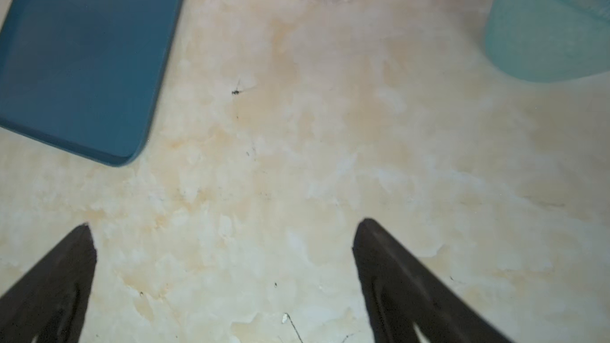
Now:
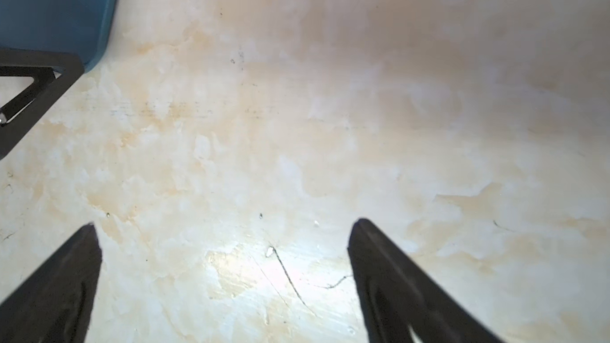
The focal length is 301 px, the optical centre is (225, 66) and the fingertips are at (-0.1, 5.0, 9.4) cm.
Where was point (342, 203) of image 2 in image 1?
[339, 269]
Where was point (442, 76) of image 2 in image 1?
[398, 164]
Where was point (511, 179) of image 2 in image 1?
[456, 241]
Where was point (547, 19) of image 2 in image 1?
[458, 124]
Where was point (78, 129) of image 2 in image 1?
[117, 214]
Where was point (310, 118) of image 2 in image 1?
[309, 198]
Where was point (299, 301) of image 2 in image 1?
out of view
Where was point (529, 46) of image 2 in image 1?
[450, 142]
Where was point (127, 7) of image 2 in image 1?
[163, 110]
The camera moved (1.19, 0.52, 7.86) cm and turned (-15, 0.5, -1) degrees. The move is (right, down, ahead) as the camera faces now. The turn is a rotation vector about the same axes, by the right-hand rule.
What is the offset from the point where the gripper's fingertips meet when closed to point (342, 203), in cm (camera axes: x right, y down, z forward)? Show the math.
Match in image 1: (339, 269)
Lens distortion: small, but non-square pixels can throw off triangulation
Estimated depth ≈ 17.7 cm
Right of the camera ≈ 6.9 cm
Down from the camera ≈ 7.6 cm
Offset = (right, down, depth) − fingertips = (6.9, 7.6, 17.7) − (-0.1, 5.0, 9.4) = (7.0, 2.6, 8.3) cm
Between the fingers? no
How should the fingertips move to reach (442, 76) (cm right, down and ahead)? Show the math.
Match in image 1: (398, 164)
Lens distortion: small
Without the rotation = (398, 164) rotated by (15, -0.5, 1) degrees = (385, 84)
Parallax in x = 385 − 442 = -57 px
Pixels from centre = 385 − 225 = 160 px
Depth = (focal length × move right − pixels from centre × move ahead) ÷ parallax = (301 × 1.19 − 160 × 7.86) ÷ (-57) = (358.19 − 1257.6) ÷ (-57) = -899.41 ÷ (-57) = 15.8 cm
Right of the camera = (x − centre x) × depth ÷ focal length = (442 − 225) × 15.8 ÷ 301 = 11.4 cm
Down from the camera = (y − centre y) × depth ÷ focal length = (76 − 66) × 15.8 ÷ 301 = 0.5 cm
Offset = (right, down, depth) − fingertips = (11.4, 0.5, 15.8) − (-0.1, 5.0, 9.4) = (11.5, -4.5, 6.4) cm
Between the fingers? no
